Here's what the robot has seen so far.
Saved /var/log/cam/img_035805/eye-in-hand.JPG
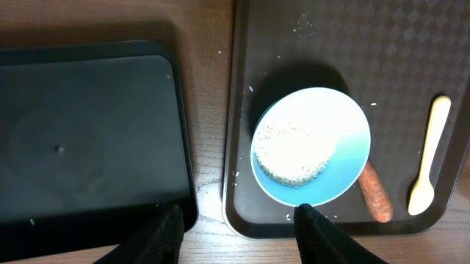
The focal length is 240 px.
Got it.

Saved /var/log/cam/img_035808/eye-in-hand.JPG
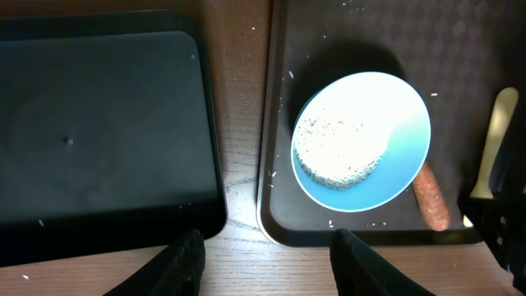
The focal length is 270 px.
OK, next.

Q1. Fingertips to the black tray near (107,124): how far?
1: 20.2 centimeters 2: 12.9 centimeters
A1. 1

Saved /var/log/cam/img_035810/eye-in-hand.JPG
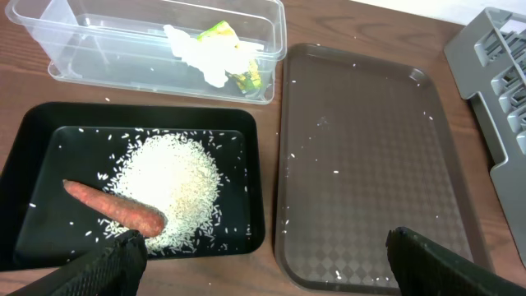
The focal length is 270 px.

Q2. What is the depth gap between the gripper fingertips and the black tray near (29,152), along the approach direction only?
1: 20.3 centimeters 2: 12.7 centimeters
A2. 1

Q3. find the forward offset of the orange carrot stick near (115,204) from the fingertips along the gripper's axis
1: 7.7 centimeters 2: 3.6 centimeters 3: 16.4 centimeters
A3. 3

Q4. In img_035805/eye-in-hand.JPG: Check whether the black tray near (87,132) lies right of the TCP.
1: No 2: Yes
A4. 1

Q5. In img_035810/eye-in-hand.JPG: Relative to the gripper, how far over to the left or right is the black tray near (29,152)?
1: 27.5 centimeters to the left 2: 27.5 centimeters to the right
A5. 1

